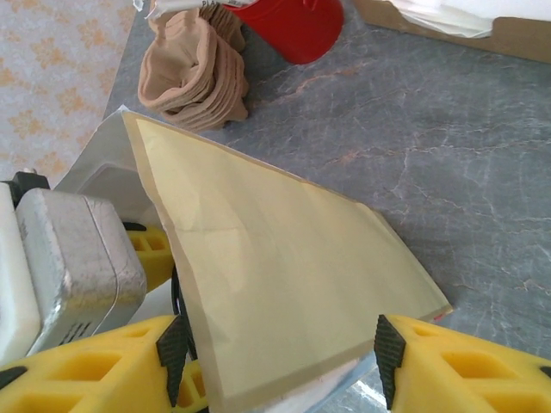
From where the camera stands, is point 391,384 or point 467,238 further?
point 467,238

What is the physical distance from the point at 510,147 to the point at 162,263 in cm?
28.8

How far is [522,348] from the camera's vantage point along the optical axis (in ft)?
0.849

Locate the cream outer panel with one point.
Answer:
[284,275]

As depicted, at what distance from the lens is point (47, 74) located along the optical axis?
2.121 ft

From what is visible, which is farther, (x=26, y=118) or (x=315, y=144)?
(x=26, y=118)

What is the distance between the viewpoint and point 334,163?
0.370m

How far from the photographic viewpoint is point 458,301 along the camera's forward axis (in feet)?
0.942

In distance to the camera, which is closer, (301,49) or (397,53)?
(397,53)

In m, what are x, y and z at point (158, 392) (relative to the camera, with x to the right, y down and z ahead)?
(-0.028, 0.043, 0.077)

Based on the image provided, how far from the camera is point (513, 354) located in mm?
68

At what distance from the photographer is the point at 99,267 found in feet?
0.286

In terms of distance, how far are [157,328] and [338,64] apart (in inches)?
14.60

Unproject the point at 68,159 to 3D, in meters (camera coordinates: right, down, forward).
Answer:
(-0.457, -0.096, 0.725)

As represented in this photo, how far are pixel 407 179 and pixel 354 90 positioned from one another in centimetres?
11.7

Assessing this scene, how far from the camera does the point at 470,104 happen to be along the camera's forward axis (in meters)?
0.302

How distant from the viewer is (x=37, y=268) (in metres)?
0.081

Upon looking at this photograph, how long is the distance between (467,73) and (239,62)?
0.802 ft
